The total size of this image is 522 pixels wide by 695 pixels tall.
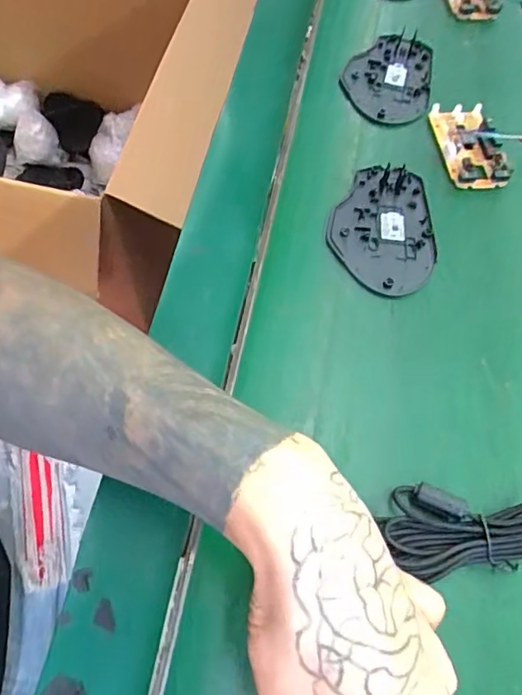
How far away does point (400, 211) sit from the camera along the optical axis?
38.6 centimetres

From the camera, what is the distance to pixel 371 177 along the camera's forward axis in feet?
1.318

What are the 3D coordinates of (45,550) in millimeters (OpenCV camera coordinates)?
(-161, 152, 400)

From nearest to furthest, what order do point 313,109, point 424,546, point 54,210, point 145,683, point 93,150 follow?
1. point 145,683
2. point 424,546
3. point 313,109
4. point 54,210
5. point 93,150

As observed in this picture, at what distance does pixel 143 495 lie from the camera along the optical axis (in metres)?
0.285

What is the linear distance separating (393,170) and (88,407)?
293 millimetres

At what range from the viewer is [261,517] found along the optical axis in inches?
7.55

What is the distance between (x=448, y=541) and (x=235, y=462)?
0.142 m

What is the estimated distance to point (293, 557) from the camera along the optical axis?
0.188m

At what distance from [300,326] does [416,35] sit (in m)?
0.318

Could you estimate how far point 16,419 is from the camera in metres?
0.244

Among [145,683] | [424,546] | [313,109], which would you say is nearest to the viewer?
[145,683]

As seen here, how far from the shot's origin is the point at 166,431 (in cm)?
21.3

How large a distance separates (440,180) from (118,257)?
31.0 centimetres

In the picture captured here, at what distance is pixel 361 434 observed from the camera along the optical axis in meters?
0.311

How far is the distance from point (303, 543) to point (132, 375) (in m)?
0.099

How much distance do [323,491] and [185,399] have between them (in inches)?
2.68

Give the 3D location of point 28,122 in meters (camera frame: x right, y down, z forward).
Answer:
(-0.376, -0.364, 0.866)

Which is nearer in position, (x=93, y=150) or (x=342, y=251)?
(x=342, y=251)

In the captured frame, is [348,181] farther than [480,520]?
Yes

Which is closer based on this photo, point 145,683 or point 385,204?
point 145,683

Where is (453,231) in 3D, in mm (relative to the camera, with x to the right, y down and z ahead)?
(140, -84, 390)

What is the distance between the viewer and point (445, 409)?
12.74 inches
